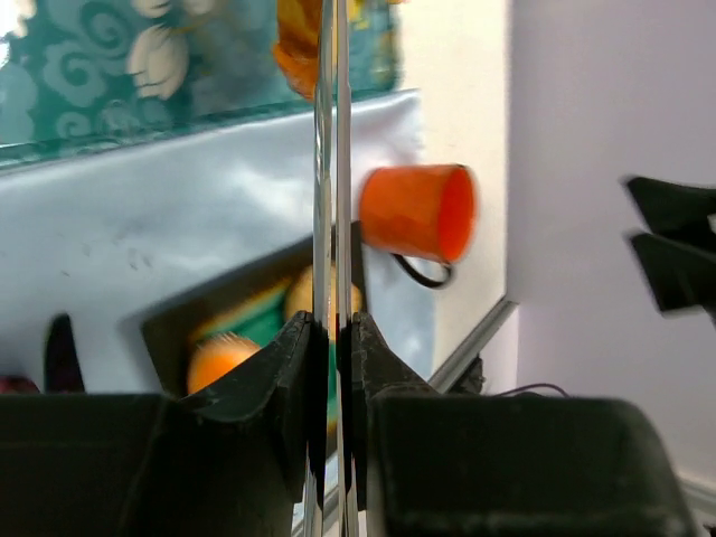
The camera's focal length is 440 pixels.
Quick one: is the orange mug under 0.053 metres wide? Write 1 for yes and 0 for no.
0
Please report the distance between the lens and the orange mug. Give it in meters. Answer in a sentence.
I'd say 0.375 metres.
